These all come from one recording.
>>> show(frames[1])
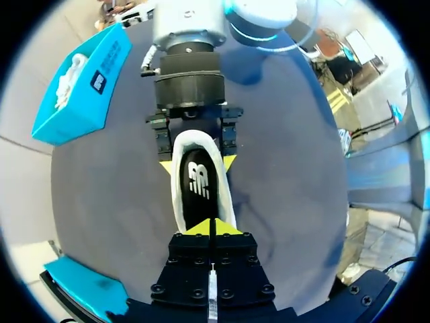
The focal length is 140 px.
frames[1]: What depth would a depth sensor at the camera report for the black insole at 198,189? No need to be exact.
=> The camera is 21 centimetres from the black insole at 198,189.
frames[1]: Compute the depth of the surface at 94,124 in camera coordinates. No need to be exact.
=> Close to 24 centimetres.
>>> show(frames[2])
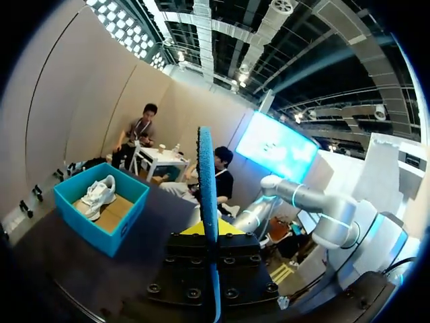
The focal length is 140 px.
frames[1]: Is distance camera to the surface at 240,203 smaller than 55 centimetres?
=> Yes
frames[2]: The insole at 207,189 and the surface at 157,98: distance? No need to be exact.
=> Around 268 centimetres.
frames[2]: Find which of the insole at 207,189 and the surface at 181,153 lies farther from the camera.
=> My answer is the surface at 181,153.
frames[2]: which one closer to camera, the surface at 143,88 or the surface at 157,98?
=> That's the surface at 143,88.
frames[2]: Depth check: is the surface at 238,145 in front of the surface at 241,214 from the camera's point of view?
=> No
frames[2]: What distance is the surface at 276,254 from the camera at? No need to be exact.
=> That's 199 centimetres.
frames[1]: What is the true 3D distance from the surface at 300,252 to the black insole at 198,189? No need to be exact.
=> They're about 28 centimetres apart.
